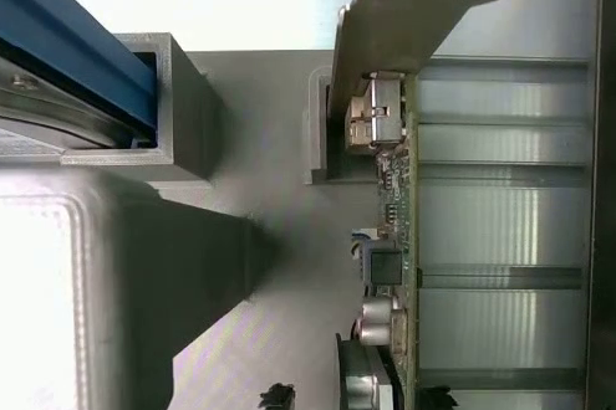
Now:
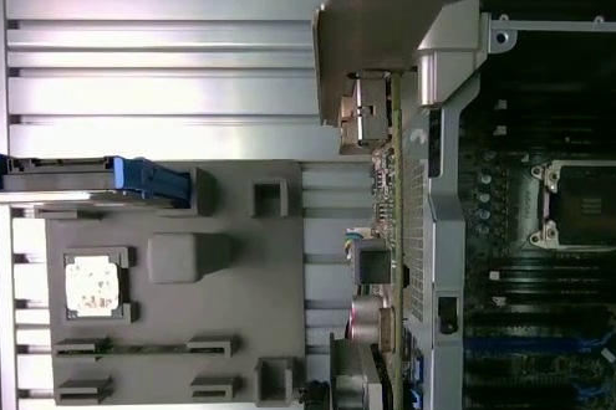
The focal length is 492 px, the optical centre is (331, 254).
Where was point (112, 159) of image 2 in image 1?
out of view
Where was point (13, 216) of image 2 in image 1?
out of view
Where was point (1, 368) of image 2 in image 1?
out of view
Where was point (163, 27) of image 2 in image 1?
out of view
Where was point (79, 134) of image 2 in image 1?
out of view
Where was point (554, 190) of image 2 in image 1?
out of view
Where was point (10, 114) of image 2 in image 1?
out of view
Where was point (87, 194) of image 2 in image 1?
out of view
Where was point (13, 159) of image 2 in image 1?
out of view
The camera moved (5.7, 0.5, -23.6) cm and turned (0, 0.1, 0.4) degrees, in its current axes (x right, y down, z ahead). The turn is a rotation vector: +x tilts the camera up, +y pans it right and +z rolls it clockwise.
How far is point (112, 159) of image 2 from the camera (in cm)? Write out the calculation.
Match in image 1: out of view, so can't triangulate
Depth by eye ~ 26.7 cm
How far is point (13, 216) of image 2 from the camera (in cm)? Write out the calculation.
Match in image 1: out of view, so can't triangulate
Depth by eye ~ 42.3 cm
